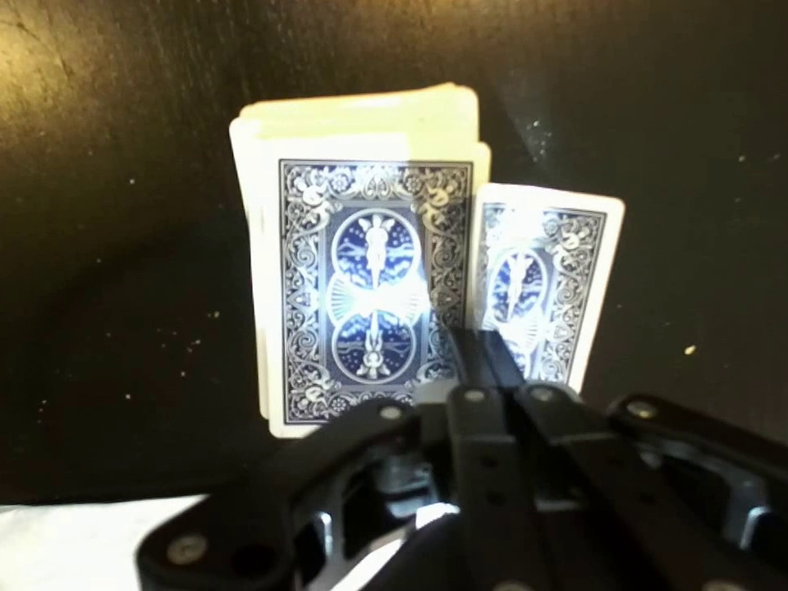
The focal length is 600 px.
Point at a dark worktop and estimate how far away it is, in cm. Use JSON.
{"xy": [46, 369], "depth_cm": 18.5}
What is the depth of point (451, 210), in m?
0.175
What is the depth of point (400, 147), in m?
0.169
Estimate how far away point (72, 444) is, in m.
0.192
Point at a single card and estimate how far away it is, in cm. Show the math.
Position in the image: (551, 272)
Opposite edges: (473, 272), (603, 296)
Apparent size = sqrt((603 - 473)^2 + (296 - 272)^2) = 132 px
Physical size ≈ 4.1 cm
Distance = focal length * physical size / apparent size = 600 * 4.1 / 132 = 18.6 cm
